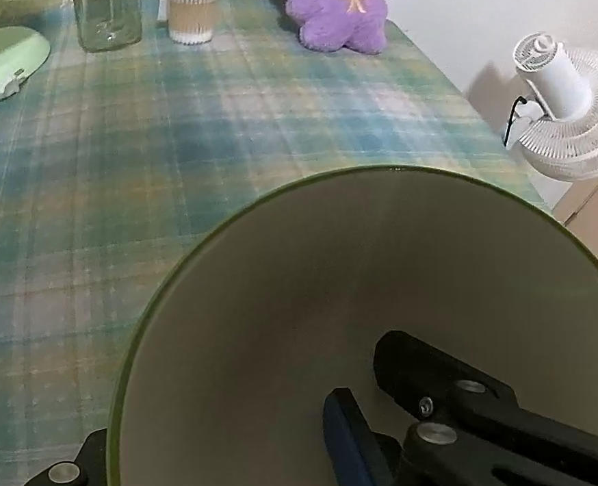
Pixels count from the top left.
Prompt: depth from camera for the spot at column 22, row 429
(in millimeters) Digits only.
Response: 174

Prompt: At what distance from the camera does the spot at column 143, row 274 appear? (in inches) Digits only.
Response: 9.8

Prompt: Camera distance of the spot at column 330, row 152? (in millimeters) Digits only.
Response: 359

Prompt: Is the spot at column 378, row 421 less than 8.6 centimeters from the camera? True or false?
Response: false

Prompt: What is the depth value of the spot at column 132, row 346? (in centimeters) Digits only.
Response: 7.2

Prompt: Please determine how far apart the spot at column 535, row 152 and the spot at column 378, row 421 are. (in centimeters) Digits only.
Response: 74.0

